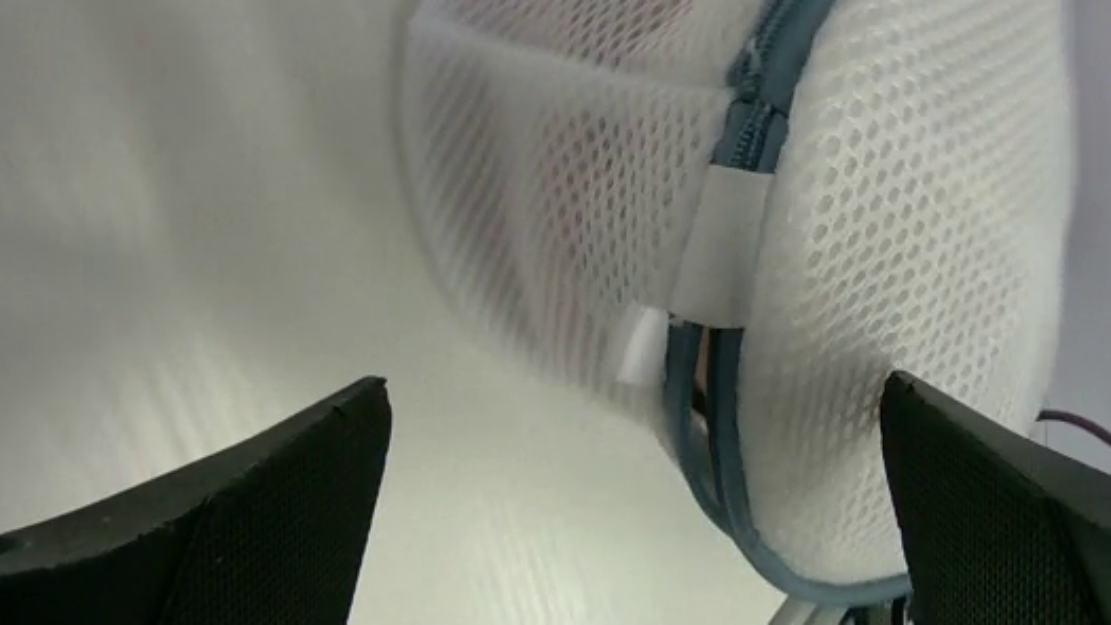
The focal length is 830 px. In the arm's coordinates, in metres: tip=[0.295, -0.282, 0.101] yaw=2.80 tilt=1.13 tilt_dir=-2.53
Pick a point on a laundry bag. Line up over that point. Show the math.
Laundry bag: pixel (739, 149)
Spot straight below the gripper: (626, 393)
Gap right in the picture ≈ -0.006 m (measured parallel to the ground, though from here the point appears right of the landing spot)
Gap up in the picture ≈ 0.041 m
Picture right, in the arm's axes = (cos(yaw), sin(yaw)) = (cos(2.80), sin(2.80)) = (-0.942, 0.335)
Picture up, in the arm's axes = (-sin(yaw), cos(yaw)) = (-0.335, -0.942)
Move = gap right · picture right + gap up · picture up = -0.006 · (-0.942, 0.335) + 0.041 · (-0.335, -0.942) = (-0.008, -0.041) m
Target = tip + move = (0.295, -0.282) + (-0.008, -0.041) = (0.287, -0.323) m
Length of the move = √((-0.008)² + (-0.041)²) = 0.042 m
Lined up before the move (within 0.02 m)? 0.042 ≥ 0.02, so no
